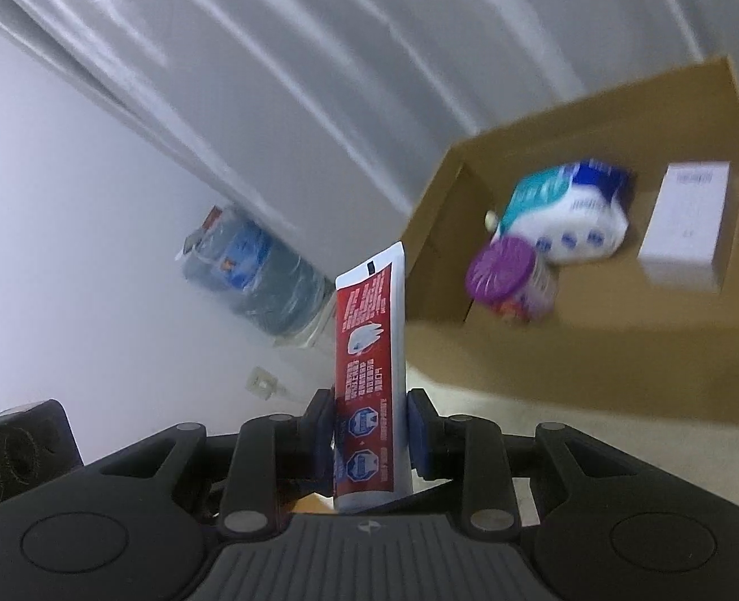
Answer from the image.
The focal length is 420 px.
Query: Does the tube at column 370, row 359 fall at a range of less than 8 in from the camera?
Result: Yes.
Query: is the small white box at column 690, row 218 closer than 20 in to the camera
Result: Yes.
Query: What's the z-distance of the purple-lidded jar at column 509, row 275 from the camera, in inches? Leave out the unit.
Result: 12.3
